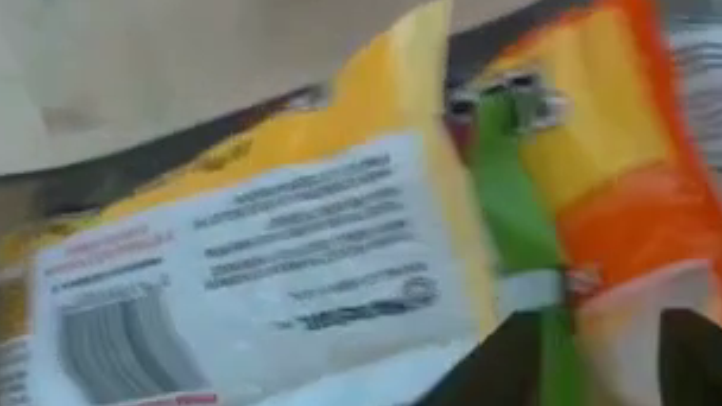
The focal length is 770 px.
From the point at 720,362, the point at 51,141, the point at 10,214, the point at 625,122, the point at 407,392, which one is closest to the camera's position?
the point at 720,362

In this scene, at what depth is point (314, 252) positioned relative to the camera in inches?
4.95

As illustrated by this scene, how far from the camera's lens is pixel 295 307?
129 millimetres

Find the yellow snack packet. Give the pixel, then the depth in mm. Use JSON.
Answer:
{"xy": [233, 300], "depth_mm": 135}

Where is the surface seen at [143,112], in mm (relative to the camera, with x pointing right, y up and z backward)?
(-62, 26, -243)

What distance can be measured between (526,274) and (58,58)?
0.16 meters

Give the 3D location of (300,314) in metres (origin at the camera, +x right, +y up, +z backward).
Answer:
(-0.009, -0.018, -0.129)

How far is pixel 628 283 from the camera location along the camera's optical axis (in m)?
0.14

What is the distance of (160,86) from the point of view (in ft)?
0.80

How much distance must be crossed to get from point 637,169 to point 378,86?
0.06 meters

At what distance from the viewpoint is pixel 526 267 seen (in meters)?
0.15

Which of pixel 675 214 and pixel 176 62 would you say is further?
pixel 176 62

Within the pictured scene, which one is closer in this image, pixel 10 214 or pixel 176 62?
pixel 10 214

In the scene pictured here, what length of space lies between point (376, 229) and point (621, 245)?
2.11 inches

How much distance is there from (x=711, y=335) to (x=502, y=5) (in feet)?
0.62

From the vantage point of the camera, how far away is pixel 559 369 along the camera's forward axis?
148 mm

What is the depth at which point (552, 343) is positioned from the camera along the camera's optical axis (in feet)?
0.49

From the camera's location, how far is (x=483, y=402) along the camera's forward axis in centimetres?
7.5
